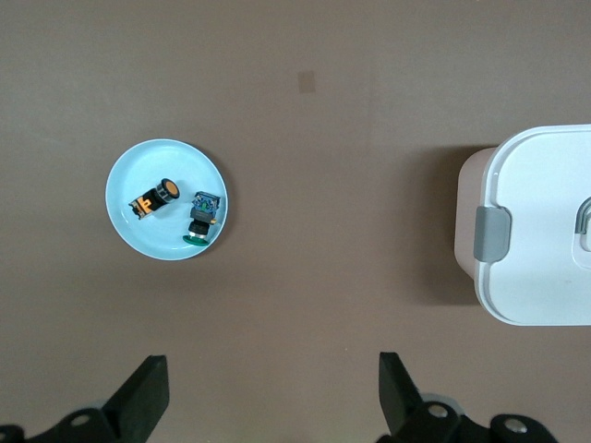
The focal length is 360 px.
Pulling the white container at pixel x=524, y=189 to centre it in the picture: is the leading edge its right or left side?
Options: left | right
=> left
Which vertical edge of the frame is the closest one to the blue plate at pixel x=152, y=161, left or right?
Options: right | left
=> left
